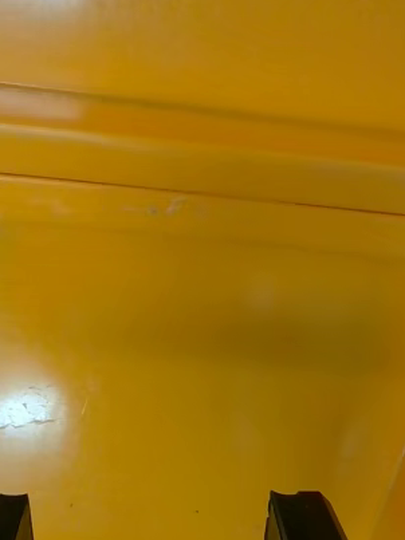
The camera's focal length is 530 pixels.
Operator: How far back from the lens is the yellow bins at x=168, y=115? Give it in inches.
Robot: 8.2 inches.
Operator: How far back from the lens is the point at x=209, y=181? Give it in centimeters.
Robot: The point at x=209, y=181 sits about 16.0 centimeters away.
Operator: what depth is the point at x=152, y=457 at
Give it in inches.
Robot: Roughly 11.0 inches.
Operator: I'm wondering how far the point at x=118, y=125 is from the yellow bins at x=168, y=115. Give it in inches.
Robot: About 1.2 inches apart.
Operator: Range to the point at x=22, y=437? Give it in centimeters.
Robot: Somewhere near 26.4 centimeters.
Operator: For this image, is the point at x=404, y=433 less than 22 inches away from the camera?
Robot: yes
